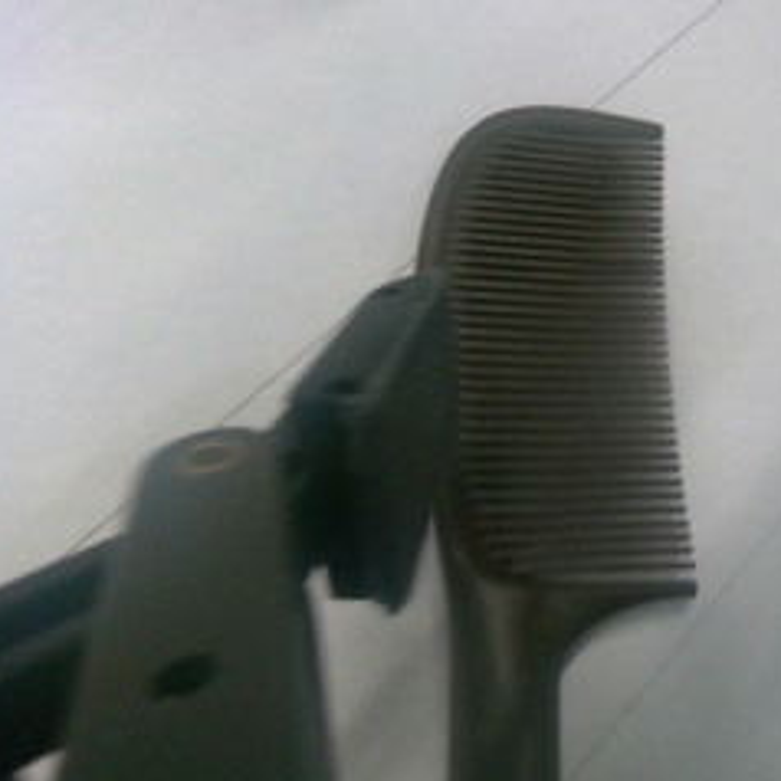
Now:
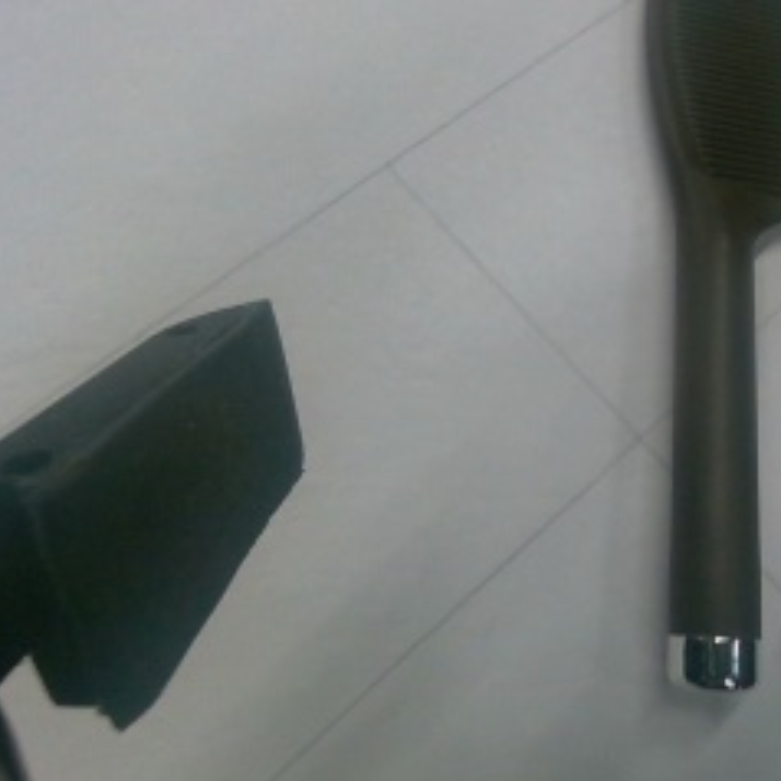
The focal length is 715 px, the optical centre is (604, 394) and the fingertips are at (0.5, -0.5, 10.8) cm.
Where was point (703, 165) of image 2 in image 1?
[494, 567]
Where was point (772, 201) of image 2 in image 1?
[588, 596]
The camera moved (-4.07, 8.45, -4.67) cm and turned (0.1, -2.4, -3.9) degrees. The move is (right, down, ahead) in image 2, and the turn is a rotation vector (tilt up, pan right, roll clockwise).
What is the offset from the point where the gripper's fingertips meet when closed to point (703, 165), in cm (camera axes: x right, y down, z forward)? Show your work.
Match in image 1: (494, 567)
Lens distortion: small
Corrected for the turn = (494, 567) rotated by (-0.1, 2.4, 3.9) degrees = (513, 560)
Parallax in y = 560 − 165 = 395 px
Pixels from centre = 560 − 394 = 166 px
Depth = (focal length × move down − pixels from centre × move ahead) ÷ parallax = (715 × 8.45 − 166 × (-4.67)) ÷ 395 = (6041.75 − (-775.22)) ÷ 395 = 6816.97 ÷ 395 = 17.3 cm
Right of the camera = (x − centre x) × depth ÷ focal length = (703 − 604) × 17.3 ÷ 715 = 2.4 cm
Down from the camera = (y − centre y) × depth ÷ focal length = (165 − 394) × 17.3 ÷ 715 = -5.5 cm
From the fingertips = (right, down, depth) − fingertips = (2.4, -5.5, 17.3) − (0.5, -0.5, 10.8) = (1.9, -5.0, 6.5) cm
Between the fingers? no
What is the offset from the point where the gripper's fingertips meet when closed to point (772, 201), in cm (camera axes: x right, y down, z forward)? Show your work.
Match in image 1: (588, 596)
Lens distortion: small
Corrected for the turn = (588, 596) rotated by (-0.1, 2.4, 3.9) degrees = (604, 597)
Parallax in y = 597 − 201 = 396 px
Pixels from centre = 597 − 394 = 203 px
Depth = (focal length × move down − pixels from centre × move ahead) ÷ parallax = (715 × 8.45 − 203 × (-4.67)) ÷ 396 = (6041.75 − (-948.01)) ÷ 396 = 6989.76 ÷ 396 = 17.7 cm
Right of the camera = (x − centre x) × depth ÷ focal length = (772 − 604) × 17.7 ÷ 715 = 4.2 cm
Down from the camera = (y − centre y) × depth ÷ focal length = (201 − 394) × 17.7 ÷ 715 = -4.8 cm
From the fingertips = (right, down, depth) − fingertips = (4.2, -4.8, 17.7) − (0.5, -0.5, 10.8) = (3.7, -4.3, 6.9) cm
Between the fingers? no
